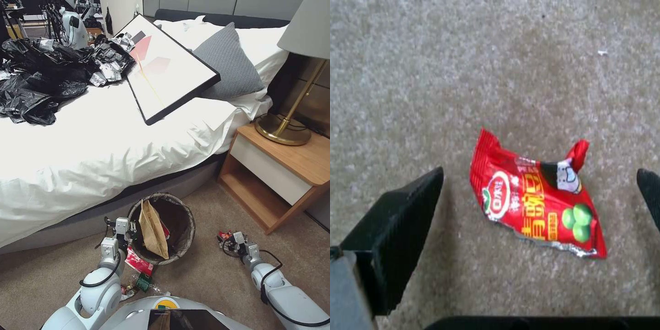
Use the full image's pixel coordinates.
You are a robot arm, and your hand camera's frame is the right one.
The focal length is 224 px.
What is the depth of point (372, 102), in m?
0.14
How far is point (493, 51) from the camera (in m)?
0.17
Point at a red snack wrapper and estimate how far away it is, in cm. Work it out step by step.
Pixel: (536, 202)
Edge pixels: (471, 186), (591, 199)
Size in the image = √((591 − 471)² + (199 − 186)²) = 121 px
Physical size ≈ 6.2 cm
Depth = focal length × physical size ÷ size in the image = 224 × 6.2 ÷ 121 = 11.5 cm
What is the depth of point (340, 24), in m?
0.16
